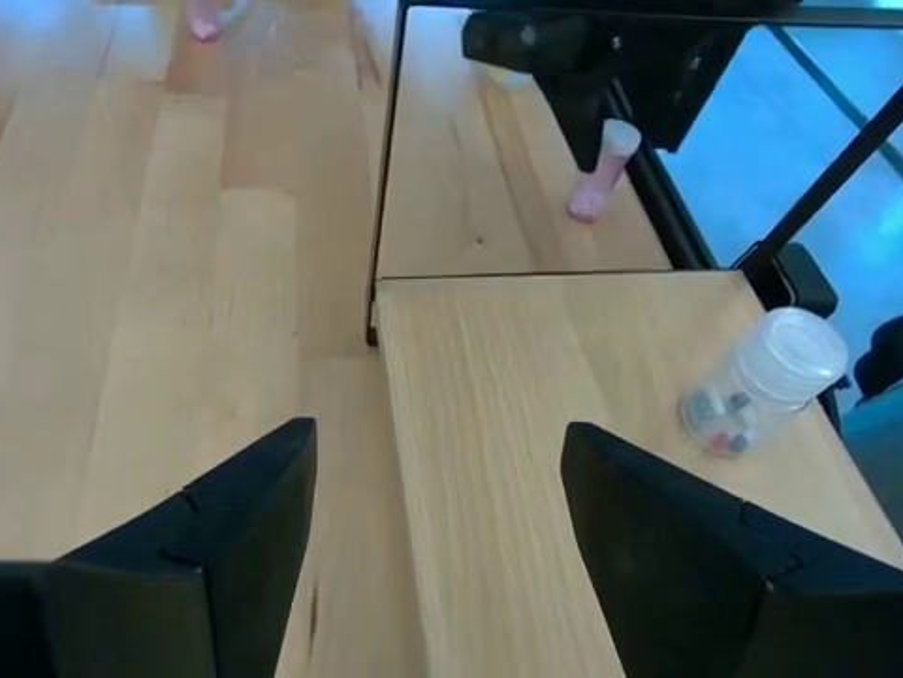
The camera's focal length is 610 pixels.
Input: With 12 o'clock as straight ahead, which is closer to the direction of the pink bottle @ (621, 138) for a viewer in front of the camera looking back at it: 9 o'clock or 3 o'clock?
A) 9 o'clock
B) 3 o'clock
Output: A
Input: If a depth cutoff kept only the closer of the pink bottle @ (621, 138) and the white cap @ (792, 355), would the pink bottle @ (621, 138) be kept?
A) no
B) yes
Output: A
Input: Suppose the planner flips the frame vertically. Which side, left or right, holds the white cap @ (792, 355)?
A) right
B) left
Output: A
